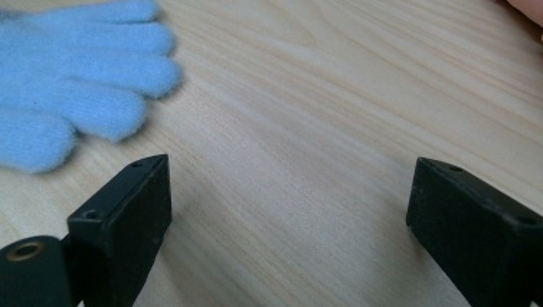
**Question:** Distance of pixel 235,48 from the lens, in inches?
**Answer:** 5.5 inches

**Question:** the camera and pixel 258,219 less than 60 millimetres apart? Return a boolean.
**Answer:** false

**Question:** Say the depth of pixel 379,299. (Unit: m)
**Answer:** 0.094 metres

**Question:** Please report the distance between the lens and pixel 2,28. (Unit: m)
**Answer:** 0.122 metres

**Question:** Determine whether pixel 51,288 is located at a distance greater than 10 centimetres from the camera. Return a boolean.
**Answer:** false

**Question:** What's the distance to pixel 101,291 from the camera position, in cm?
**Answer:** 6.0 centimetres

